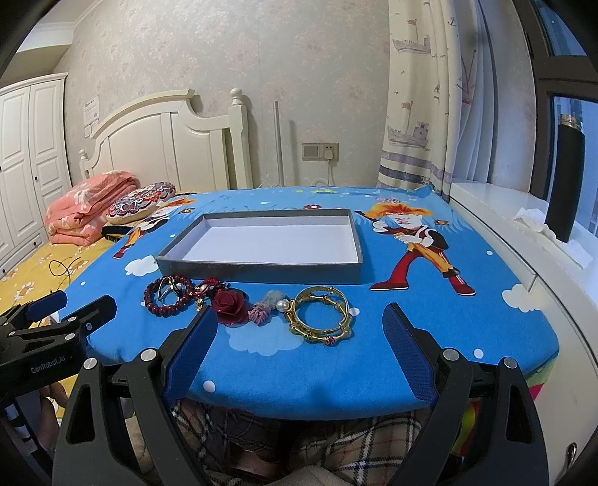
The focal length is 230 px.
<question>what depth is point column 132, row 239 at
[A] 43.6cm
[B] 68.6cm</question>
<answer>[A] 43.6cm</answer>
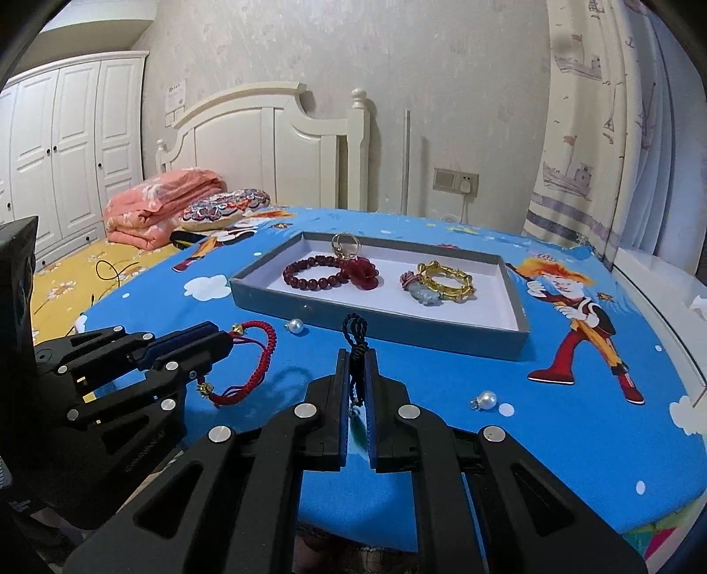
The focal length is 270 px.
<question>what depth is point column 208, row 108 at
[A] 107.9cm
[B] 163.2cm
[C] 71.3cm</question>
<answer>[A] 107.9cm</answer>
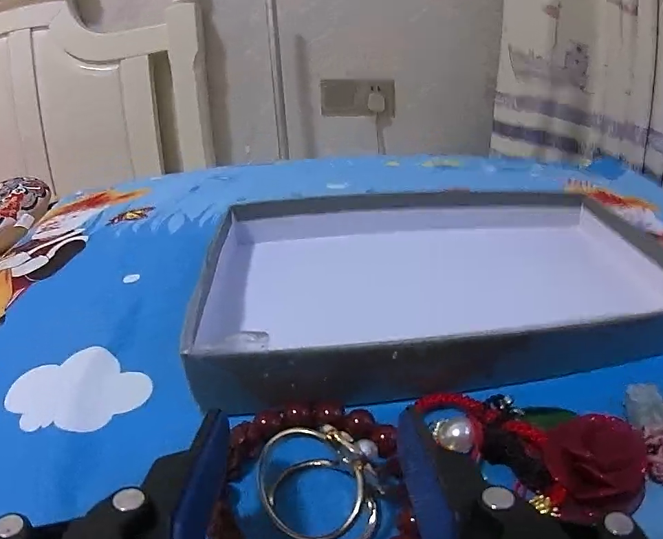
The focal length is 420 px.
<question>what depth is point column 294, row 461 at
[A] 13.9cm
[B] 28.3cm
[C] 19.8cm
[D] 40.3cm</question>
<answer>[A] 13.9cm</answer>
